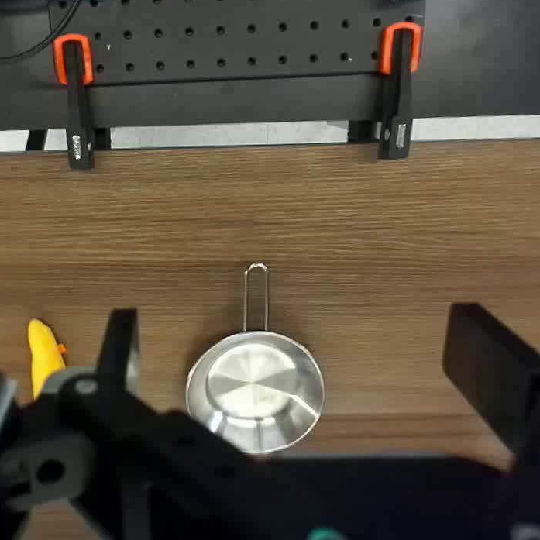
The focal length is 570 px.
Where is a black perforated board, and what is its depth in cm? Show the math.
Pixel: (174, 31)
Edge pixels: (81, 33), (380, 33)
Size in pixels = 380 - 81 = 299 px
True size: about 24.1 cm
Distance = focal length * true size / size in pixels = 570 * 24.1 / 299 = 45.9 cm
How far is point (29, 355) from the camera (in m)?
0.58
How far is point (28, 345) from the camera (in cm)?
57.3
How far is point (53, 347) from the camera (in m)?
0.54
